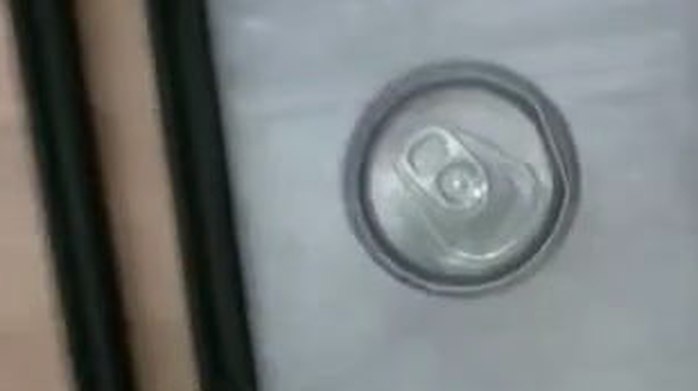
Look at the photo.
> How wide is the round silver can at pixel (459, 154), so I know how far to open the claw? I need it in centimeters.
Approximately 9.5 centimeters.
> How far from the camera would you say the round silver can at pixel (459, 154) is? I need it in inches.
Roughly 11.9 inches from the viewpoint.
